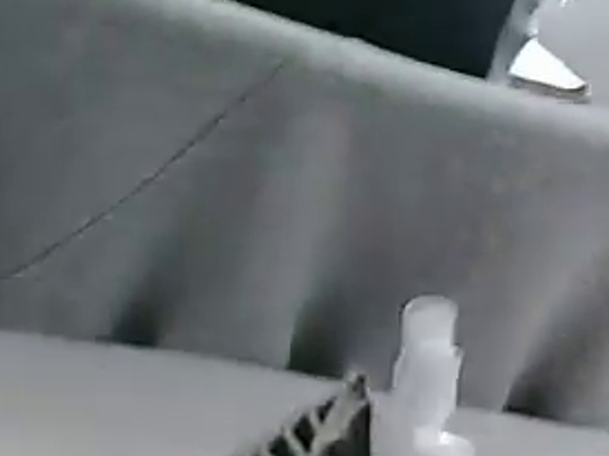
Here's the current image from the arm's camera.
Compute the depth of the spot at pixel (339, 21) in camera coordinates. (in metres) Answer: 0.83
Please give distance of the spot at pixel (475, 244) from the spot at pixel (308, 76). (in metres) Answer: 0.13
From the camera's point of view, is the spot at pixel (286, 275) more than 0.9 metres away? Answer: no
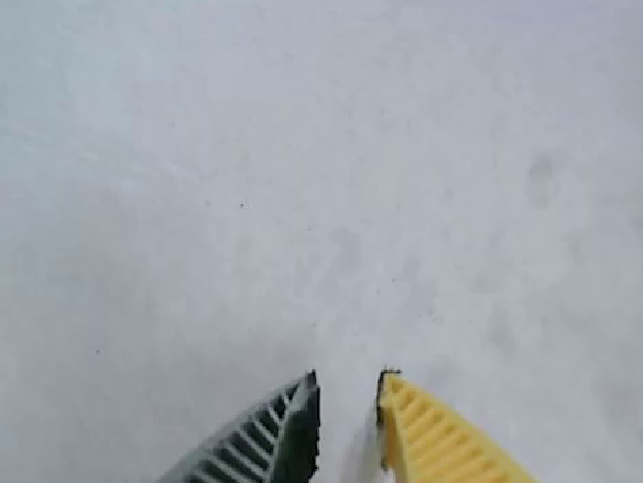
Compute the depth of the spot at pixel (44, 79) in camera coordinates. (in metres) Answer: 0.27
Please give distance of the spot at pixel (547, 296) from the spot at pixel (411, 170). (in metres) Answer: 0.07
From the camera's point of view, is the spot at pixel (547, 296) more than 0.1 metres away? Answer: yes
